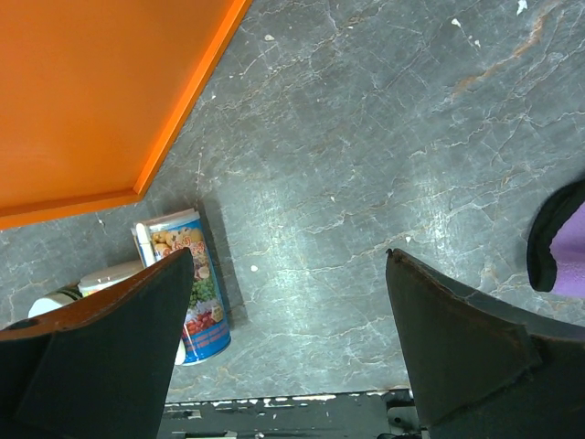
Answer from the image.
pixel column 51, row 244 distance from lens (m): 0.441
pixel column 380, row 209 distance from lens (m): 0.332
pixel column 10, row 293 distance from lens (m): 0.475
pixel column 278, row 49 distance from lens (m): 0.329
pixel column 331, row 290 distance from lens (m): 0.358
pixel column 96, row 360 distance from lens (m): 0.078
